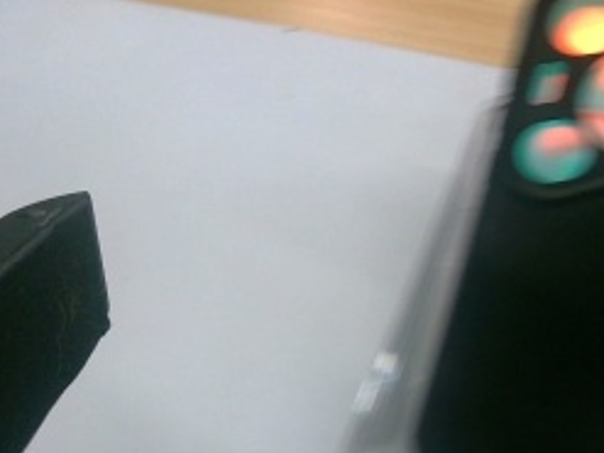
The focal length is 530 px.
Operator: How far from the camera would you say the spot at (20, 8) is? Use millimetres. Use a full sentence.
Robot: The estimated depth of the spot at (20, 8) from the camera is 413 millimetres.
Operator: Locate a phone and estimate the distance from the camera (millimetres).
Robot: (590, 246), 146 millimetres
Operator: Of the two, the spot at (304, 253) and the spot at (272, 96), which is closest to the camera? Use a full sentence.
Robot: Of the spot at (304, 253) and the spot at (272, 96), the camera is closer to the spot at (304, 253).
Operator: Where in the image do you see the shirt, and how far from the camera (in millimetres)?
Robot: I can't find the shirt in this picture.
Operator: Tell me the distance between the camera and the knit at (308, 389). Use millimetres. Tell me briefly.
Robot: This photo doesn't show any knit.
